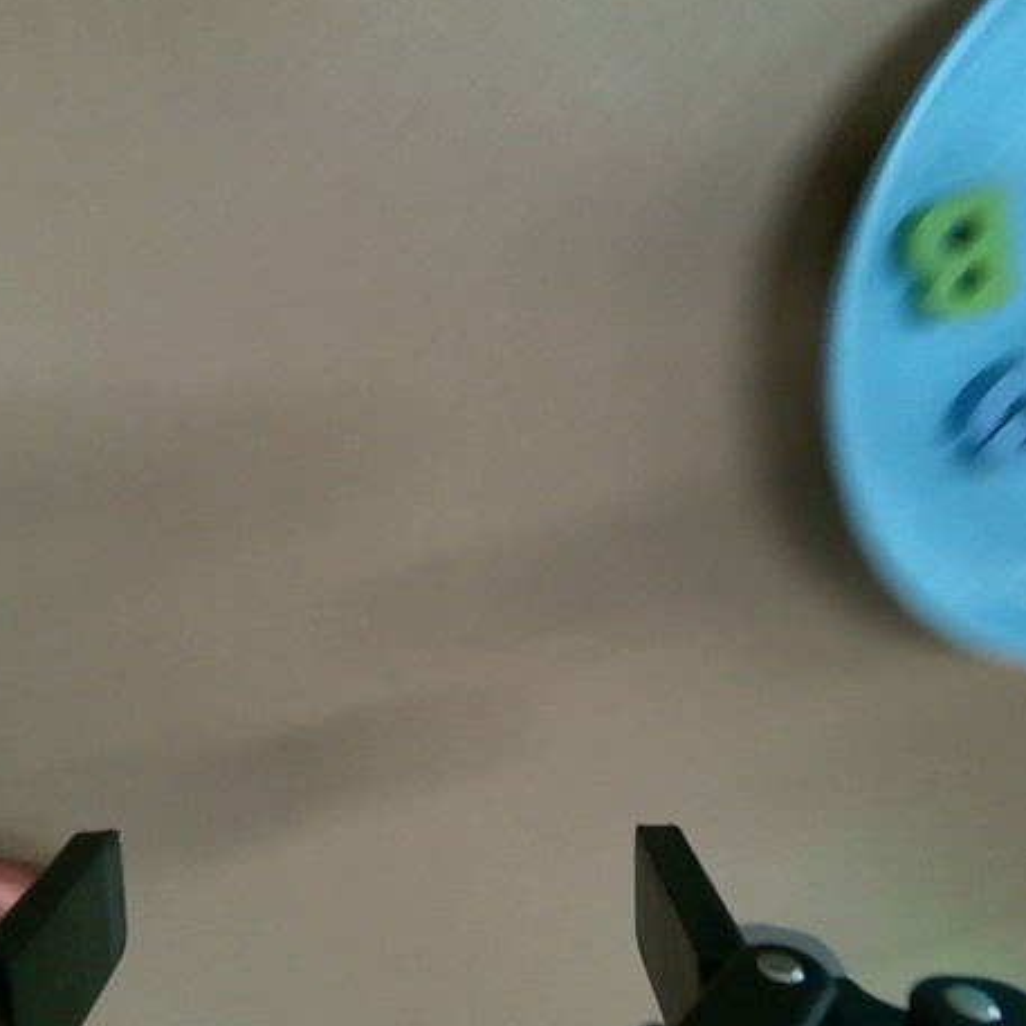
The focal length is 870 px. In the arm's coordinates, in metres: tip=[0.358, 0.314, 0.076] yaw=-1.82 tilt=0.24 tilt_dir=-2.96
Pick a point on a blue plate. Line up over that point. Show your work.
Blue plate: pixel (986, 376)
Where the gripper would land: (363, 645)
Offset right in the picture ≈ 0.168 m
Offset up in the picture ≈ 0.071 m
Picture right, in the arm's axes = (cos(yaw), sin(yaw)) = (cos(-1.82), sin(-1.82)) = (-0.247, -0.969)
Picture up, in the arm's axes = (-sin(yaw), cos(yaw)) = (0.969, -0.247)
Move = offset right × picture right + offset up × picture up = 0.168 × (-0.247, -0.969) + 0.071 × (0.969, -0.247) = (0.027, -0.180) m
Target = tip + move = (0.358, 0.314) + (0.027, -0.180) = (0.385, 0.134) m
Length of the move = √(0.027² + (-0.180)²) = 0.182 m
Lined up before the move (within 0.02 m)? 0.182 ≥ 0.02, so no
